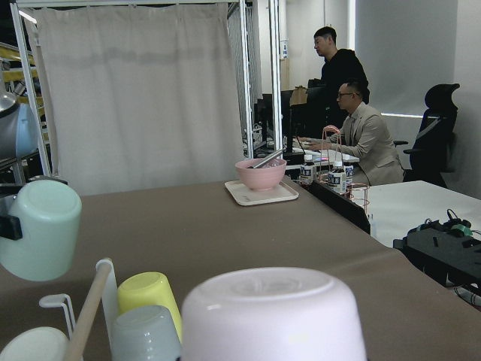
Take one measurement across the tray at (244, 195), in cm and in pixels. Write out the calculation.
True size ≈ 24.9 cm
Edges: (230, 193), (297, 193)
Size in the image = 297 - 230 = 67 px
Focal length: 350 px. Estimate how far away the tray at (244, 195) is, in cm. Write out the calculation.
Distance from the camera = focal length × true size / size in the image = 350 × 24.9 / 67 = 130.1 cm
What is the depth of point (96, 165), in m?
1.96
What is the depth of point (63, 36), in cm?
181.5
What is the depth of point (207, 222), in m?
1.02
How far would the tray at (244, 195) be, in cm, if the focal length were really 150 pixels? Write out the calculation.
Distance from the camera = focal length × true size / size in the image = 150 × 24.9 / 67 = 55.7 cm
